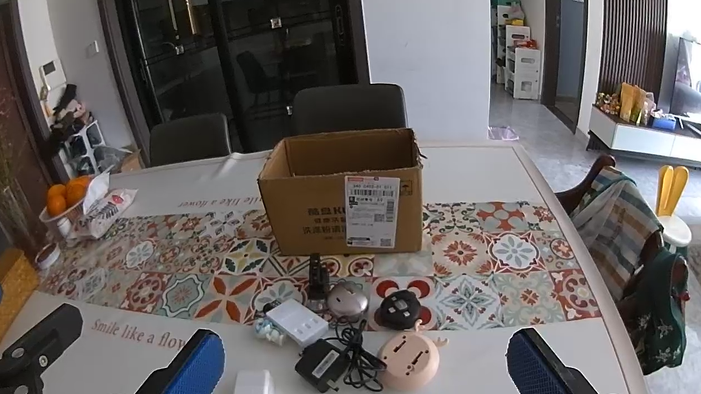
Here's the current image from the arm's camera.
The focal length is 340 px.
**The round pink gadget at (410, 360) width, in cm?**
6.2 centimeters

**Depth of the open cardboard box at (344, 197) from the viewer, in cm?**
46.8 centimeters

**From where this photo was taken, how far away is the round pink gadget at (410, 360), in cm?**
35.3 centimeters

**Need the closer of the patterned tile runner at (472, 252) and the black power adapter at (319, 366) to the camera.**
the black power adapter

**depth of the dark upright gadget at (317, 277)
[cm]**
46.8 centimeters

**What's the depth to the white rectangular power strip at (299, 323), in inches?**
16.9 inches

